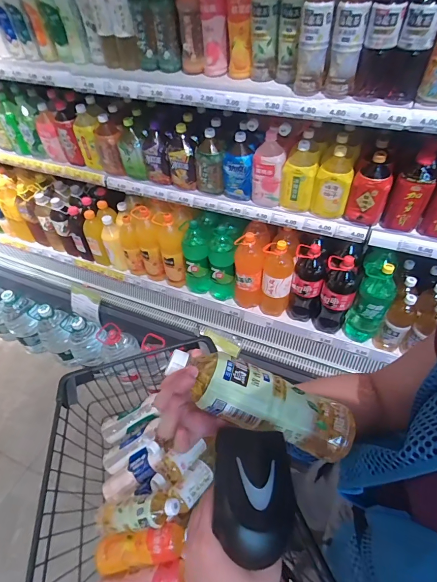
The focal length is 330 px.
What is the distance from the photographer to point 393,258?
104.3cm

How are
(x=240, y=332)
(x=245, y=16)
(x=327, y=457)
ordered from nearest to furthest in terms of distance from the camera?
(x=327, y=457)
(x=245, y=16)
(x=240, y=332)

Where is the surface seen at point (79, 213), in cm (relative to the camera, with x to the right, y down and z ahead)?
(-56.5, -31.7, 135.0)

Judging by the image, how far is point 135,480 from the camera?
2.637 feet

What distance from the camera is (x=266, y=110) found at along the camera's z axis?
0.798 meters

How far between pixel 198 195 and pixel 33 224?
850 mm

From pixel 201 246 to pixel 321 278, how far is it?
1.386ft

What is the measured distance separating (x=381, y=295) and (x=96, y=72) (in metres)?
1.083

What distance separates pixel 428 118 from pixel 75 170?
3.647ft

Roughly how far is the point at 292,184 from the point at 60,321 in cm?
110.0

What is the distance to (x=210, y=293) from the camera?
4.391 feet

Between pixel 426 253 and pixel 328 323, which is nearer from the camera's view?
pixel 426 253

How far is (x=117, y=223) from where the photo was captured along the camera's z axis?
4.496 feet

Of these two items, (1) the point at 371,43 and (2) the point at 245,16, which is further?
(2) the point at 245,16

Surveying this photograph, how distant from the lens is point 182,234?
1.191 meters

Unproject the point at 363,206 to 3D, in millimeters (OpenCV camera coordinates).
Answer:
(385, -223, 882)

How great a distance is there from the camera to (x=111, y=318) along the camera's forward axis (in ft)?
4.578

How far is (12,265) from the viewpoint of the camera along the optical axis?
1.597m

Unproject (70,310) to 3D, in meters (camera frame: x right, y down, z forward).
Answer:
(-0.663, 0.086, 1.492)

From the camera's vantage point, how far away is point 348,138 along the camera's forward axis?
35.06 inches

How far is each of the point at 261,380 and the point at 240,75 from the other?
823 mm

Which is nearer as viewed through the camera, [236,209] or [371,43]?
[371,43]

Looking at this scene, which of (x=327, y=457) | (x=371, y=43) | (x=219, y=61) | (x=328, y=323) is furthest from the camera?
(x=328, y=323)
